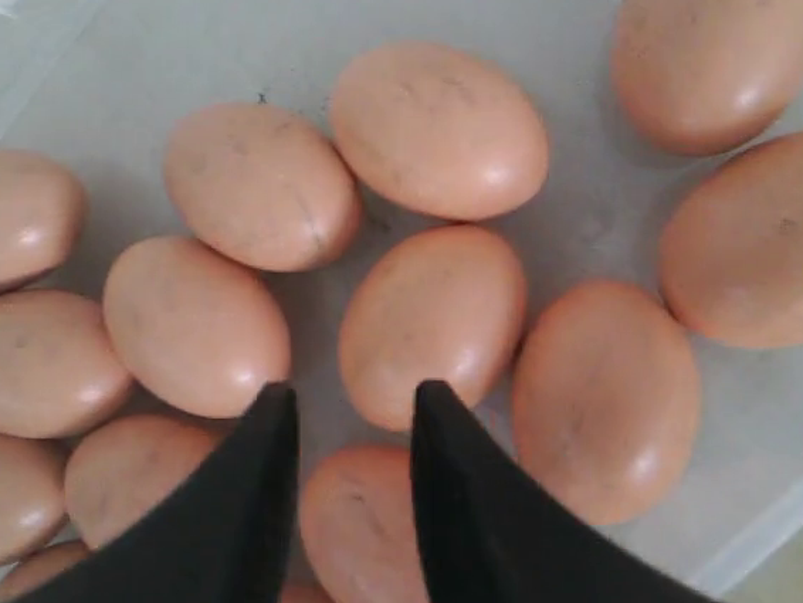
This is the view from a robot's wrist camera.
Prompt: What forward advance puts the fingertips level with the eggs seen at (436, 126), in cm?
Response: around 6 cm

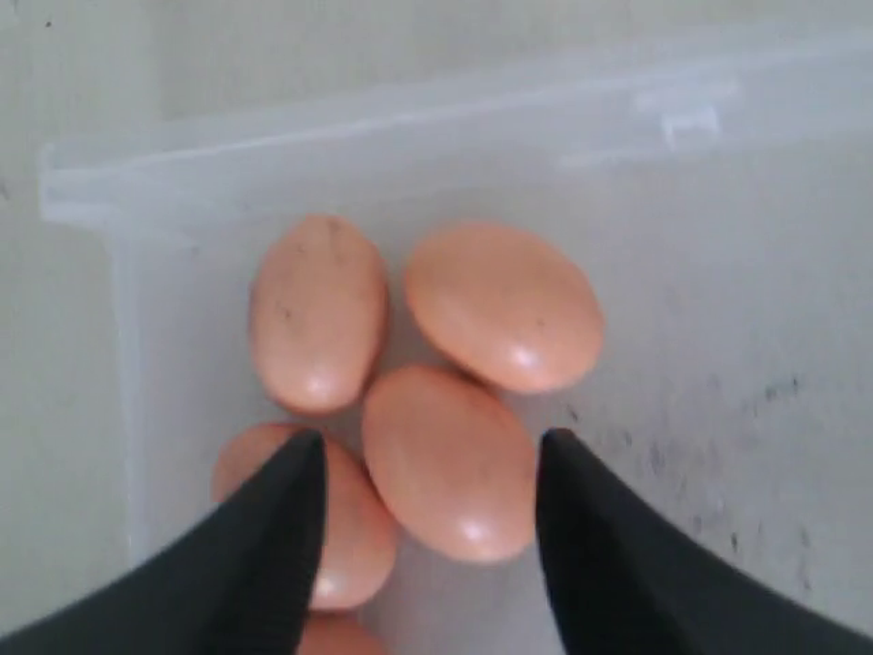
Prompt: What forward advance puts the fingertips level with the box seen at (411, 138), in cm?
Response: around 12 cm

